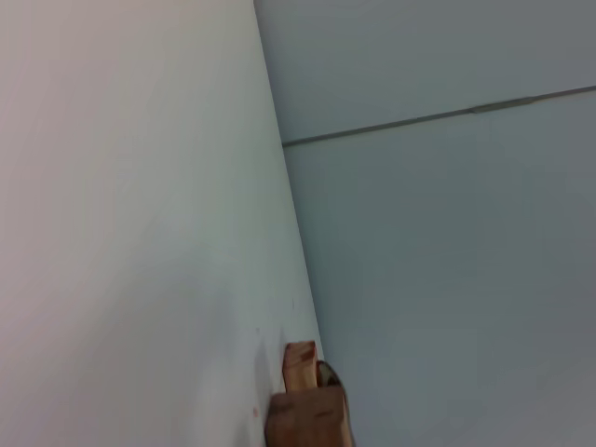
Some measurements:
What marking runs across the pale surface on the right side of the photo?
A thin, dark line

How far away does the spot at pixel [299, 143] sit from the point where this was shot?
514 millimetres.

Are the camera and the spot at pixel [155, 329] more than 70 millimetres apart?
Yes.

Estimate the camera's range to the spot at pixel [151, 321].
120 millimetres.

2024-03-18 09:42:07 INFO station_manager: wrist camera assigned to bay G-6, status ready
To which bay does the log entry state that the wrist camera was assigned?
Bay G-6

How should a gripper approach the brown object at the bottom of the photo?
It should approach slowly and grasp gently, taking care not to strike the adjacent pale surfaces.

The point seen at [307, 413] and the pale wall seen at [447, 234]: which one is nearer to the camera?
The point seen at [307, 413].

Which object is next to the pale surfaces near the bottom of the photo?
A brown object is next to the pale surfaces.

